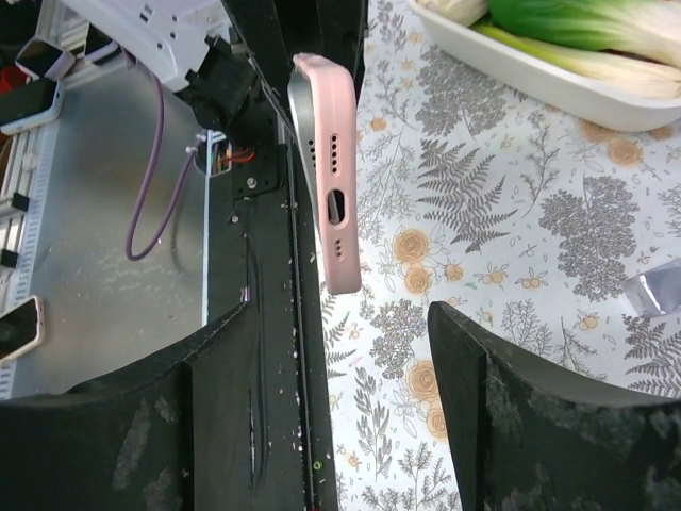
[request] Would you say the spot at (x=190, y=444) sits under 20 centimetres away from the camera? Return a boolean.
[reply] True
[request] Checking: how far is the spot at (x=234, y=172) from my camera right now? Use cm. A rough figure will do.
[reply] Around 58 centimetres.
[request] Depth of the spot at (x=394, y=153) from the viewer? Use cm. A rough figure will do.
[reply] Around 52 centimetres.
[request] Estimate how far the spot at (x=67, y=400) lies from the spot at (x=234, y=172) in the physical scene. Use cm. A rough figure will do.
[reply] Around 55 centimetres.
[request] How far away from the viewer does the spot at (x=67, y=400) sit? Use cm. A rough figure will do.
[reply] Around 7 centimetres.
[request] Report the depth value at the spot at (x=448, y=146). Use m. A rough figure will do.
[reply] Around 0.49 metres.
